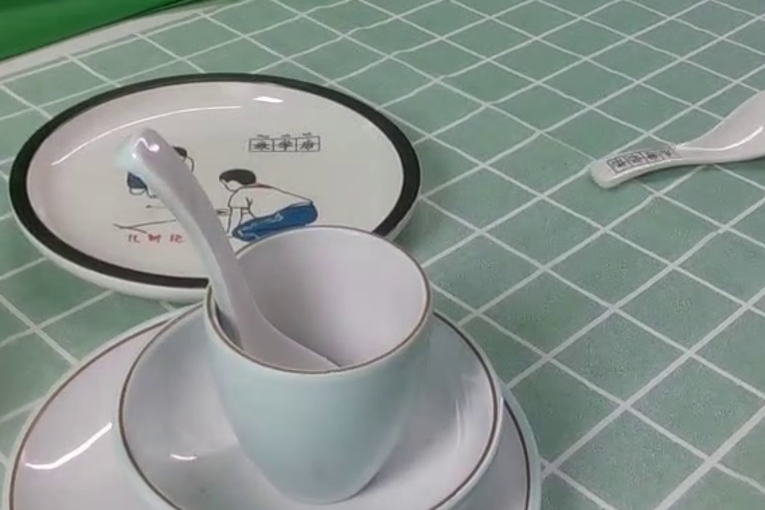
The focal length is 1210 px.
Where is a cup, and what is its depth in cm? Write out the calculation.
Pixel: (342, 292)
Edges: (317, 226), (317, 502)
Size in the image = 502 - 226 = 276 px
True size ≈ 9.3 cm
Depth = focal length * true size / size in the image = 1210 * 9.3 / 276 = 40.8 cm
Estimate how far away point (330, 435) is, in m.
0.383
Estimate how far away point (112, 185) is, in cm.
59.0
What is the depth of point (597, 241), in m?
0.591
